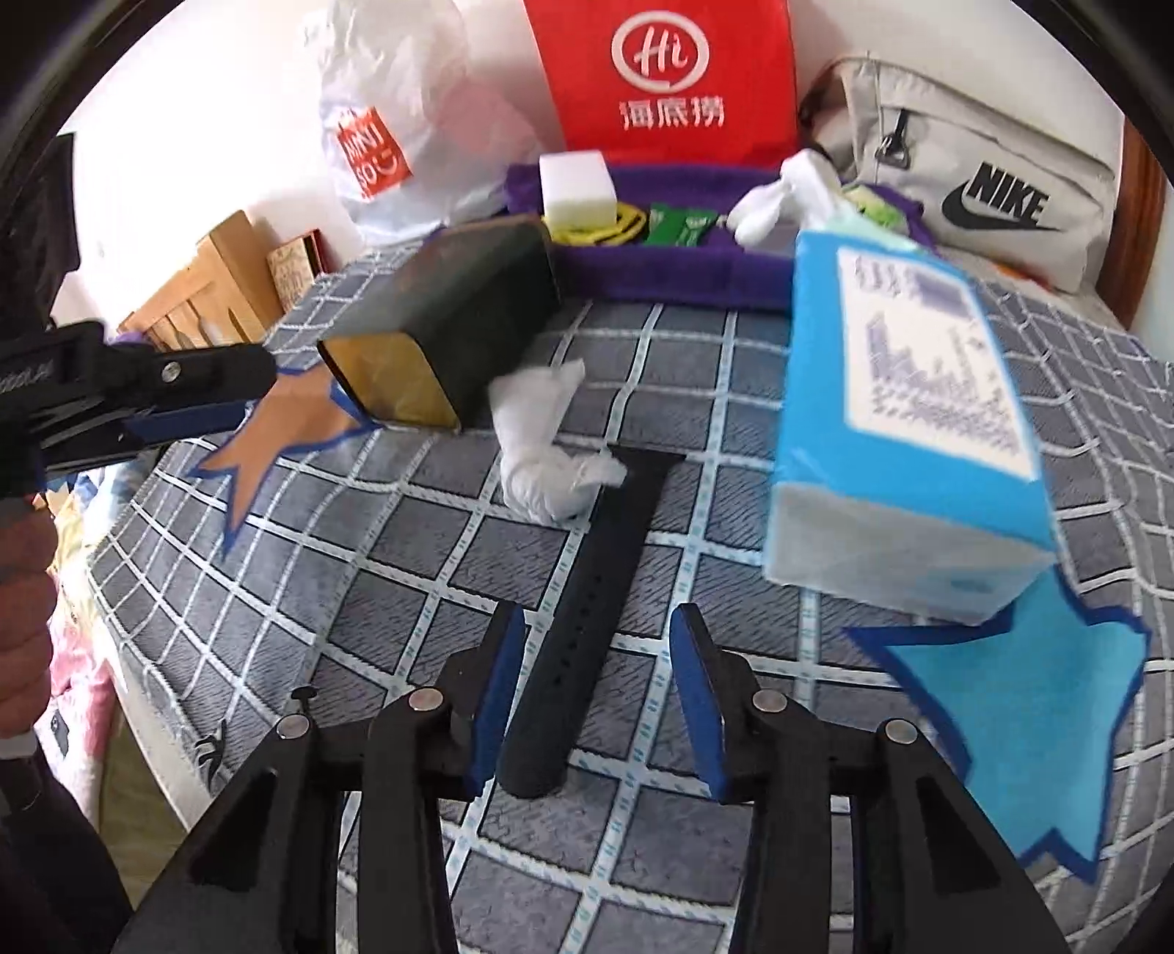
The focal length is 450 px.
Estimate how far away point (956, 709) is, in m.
0.10
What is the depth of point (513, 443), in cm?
17.6
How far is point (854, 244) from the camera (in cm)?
15.3
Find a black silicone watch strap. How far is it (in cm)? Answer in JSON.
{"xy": [556, 697], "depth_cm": 12.8}
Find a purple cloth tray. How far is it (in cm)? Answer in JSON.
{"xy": [715, 273], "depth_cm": 21.0}
